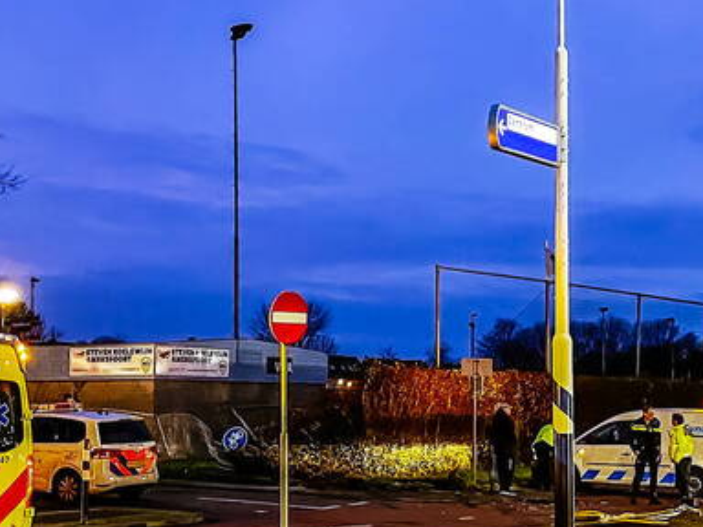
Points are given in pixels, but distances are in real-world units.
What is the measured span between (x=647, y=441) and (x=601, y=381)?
14541 millimetres

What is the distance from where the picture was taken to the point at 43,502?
80.6 feet

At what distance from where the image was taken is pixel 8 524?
548 inches

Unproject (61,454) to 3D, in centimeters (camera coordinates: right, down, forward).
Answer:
(-493, 326, 2427)

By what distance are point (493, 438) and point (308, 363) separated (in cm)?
1968

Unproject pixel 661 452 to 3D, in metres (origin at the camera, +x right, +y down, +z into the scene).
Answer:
(5.72, 3.50, 26.19)

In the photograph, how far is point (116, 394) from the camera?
37.7 m

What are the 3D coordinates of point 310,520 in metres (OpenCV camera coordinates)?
(-0.65, 4.08, 22.57)

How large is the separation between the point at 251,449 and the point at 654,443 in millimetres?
11027

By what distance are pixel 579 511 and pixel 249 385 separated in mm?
15844

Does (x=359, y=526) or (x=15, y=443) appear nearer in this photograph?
(x=15, y=443)

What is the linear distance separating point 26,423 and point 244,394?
23.7m

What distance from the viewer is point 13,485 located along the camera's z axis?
1398 centimetres

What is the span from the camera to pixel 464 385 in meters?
34.9

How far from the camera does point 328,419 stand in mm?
34453

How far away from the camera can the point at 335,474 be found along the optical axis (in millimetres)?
30135

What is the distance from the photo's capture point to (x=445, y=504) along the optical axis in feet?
86.1

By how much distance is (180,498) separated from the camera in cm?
2688

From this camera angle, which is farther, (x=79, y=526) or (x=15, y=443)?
(x=79, y=526)

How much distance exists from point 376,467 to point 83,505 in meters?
11.9
